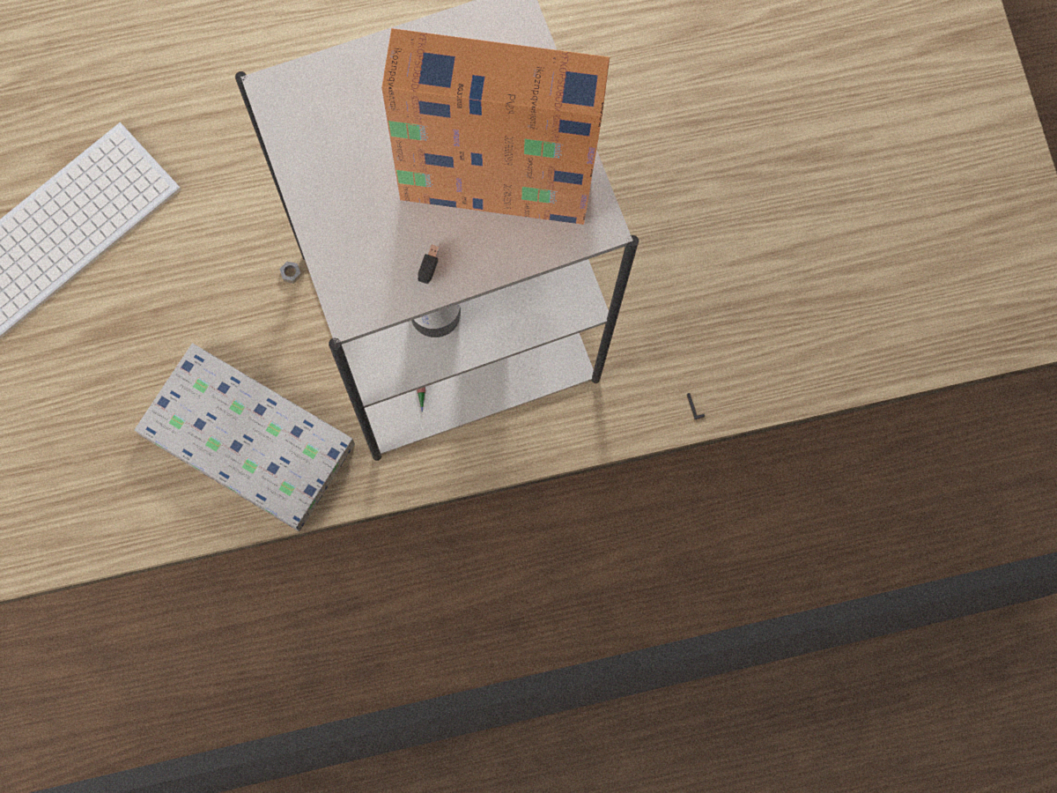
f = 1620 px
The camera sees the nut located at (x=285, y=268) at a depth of two hundred twenty-three centimetres.
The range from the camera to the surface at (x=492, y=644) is two hundred seventy-three centimetres.
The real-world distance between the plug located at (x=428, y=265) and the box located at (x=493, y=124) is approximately twenty-four centimetres.
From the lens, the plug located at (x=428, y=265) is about one hundred sixty-one centimetres away.
